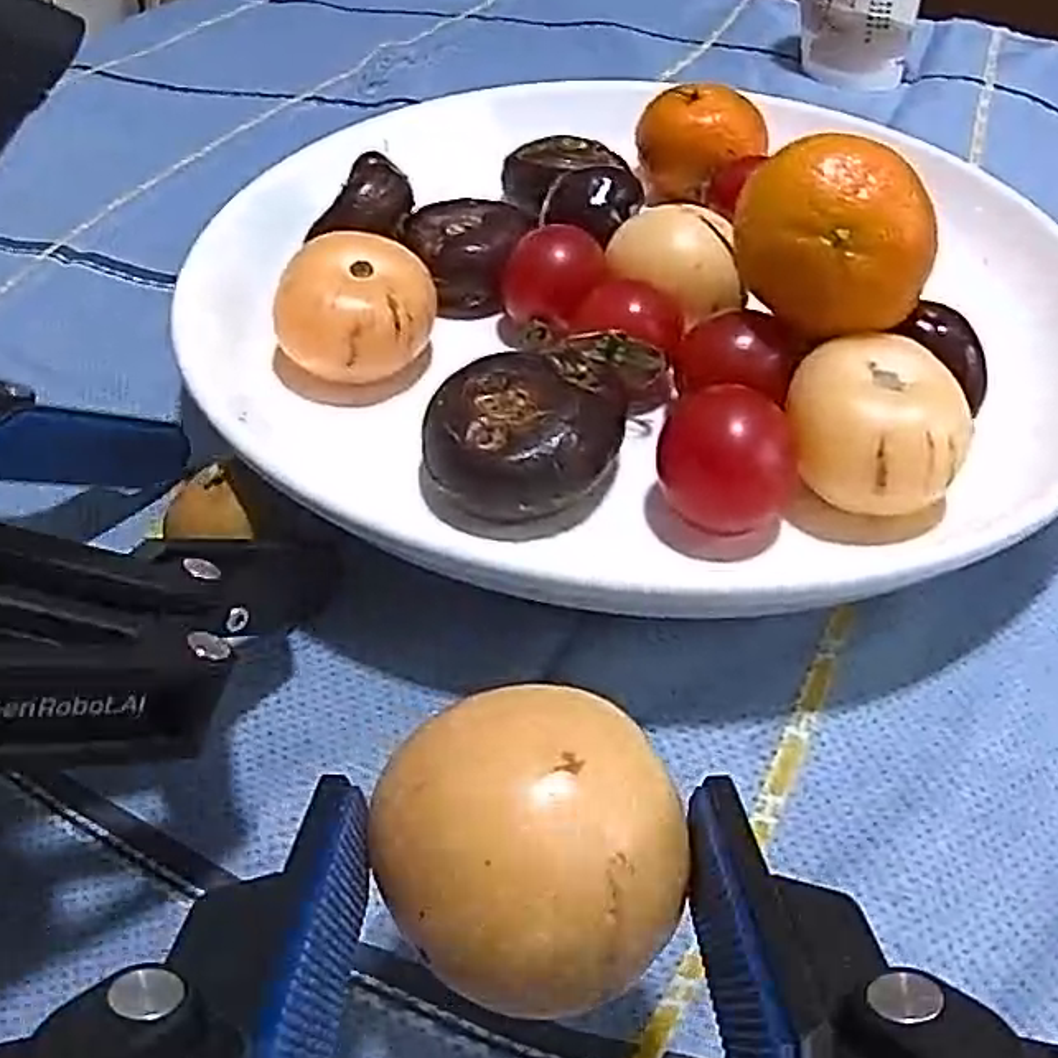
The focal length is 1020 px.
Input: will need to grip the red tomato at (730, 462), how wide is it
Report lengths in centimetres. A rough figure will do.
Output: ~3 cm
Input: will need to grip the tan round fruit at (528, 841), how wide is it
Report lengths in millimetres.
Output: ~37 mm
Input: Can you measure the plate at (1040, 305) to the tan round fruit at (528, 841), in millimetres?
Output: ~232 mm
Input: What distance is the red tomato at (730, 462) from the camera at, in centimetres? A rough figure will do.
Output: ~20 cm
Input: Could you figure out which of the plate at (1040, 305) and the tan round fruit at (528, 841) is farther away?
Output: the plate
